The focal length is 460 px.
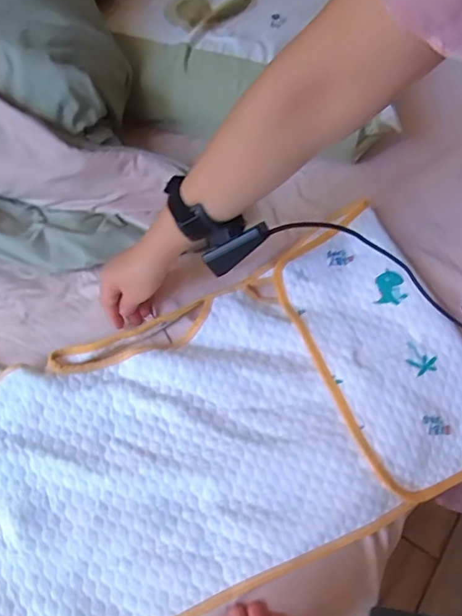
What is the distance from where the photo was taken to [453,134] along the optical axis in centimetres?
76.0

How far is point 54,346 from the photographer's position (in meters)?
0.59

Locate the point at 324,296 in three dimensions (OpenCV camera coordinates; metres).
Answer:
(0.122, -0.009, 0.605)

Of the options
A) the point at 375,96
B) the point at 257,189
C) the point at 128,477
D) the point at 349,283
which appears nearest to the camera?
the point at 375,96

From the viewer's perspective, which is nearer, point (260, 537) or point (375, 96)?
point (375, 96)

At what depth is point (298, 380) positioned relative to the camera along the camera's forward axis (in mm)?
549

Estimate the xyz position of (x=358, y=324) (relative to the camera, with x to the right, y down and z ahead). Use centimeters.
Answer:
(16.0, 2.6, 57.8)

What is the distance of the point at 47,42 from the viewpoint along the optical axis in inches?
24.41

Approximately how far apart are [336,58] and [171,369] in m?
0.35

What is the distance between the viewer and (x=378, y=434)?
511 mm

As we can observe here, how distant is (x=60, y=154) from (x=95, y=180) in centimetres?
5.0

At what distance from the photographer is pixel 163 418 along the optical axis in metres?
0.53

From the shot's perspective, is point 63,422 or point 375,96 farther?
point 63,422

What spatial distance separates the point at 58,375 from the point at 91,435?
0.08 metres

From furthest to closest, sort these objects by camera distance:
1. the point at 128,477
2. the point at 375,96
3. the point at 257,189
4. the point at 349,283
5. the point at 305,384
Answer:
1. the point at 349,283
2. the point at 305,384
3. the point at 128,477
4. the point at 257,189
5. the point at 375,96

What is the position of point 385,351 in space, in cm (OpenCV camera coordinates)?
(18.9, 5.8, 55.7)

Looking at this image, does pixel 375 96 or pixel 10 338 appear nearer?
pixel 375 96

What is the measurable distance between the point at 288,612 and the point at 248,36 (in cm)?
76.0

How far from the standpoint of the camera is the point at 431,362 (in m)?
0.55

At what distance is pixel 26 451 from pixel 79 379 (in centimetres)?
10.0

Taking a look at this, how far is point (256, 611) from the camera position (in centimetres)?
42.2

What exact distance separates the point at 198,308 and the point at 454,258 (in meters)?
0.36

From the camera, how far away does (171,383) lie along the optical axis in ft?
1.79
